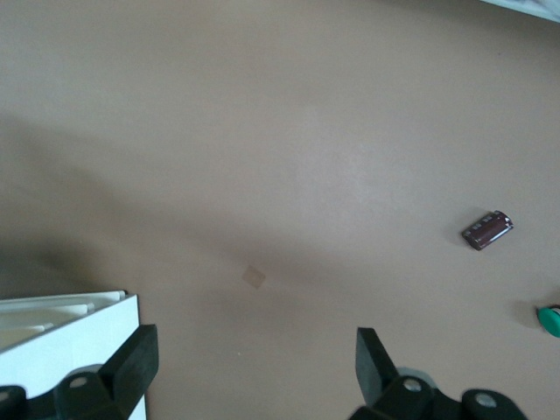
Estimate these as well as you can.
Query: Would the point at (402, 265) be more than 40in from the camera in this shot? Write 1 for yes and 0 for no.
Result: 0
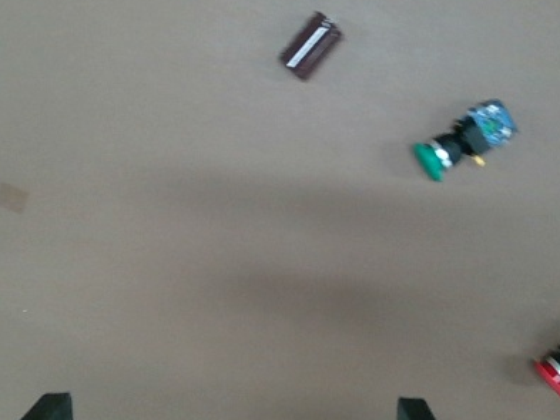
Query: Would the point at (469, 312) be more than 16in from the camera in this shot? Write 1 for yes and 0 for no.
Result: 1
